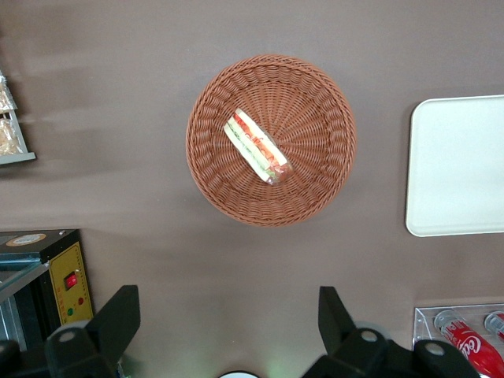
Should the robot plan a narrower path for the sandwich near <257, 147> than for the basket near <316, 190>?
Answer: Yes.
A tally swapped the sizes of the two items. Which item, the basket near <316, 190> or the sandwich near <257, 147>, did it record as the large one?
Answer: The sandwich.
